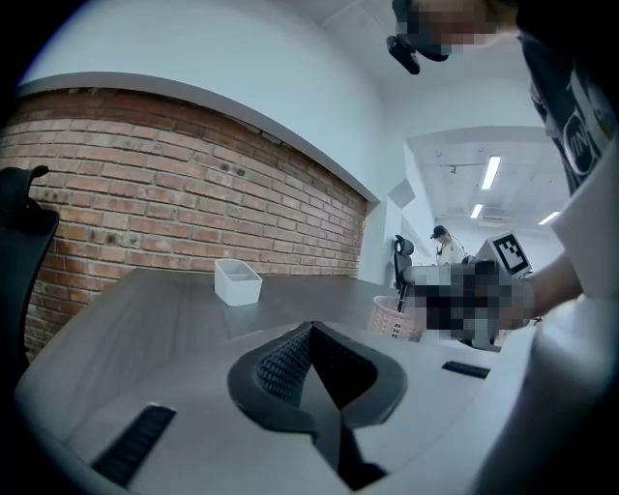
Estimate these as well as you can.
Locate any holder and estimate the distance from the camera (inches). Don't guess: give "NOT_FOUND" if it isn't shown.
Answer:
(393, 317), 6.5 inches
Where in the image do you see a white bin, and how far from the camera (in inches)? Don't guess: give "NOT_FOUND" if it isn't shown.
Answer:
(238, 282), 12.5 inches
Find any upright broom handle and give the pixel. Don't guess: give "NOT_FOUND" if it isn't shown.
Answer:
NOT_FOUND
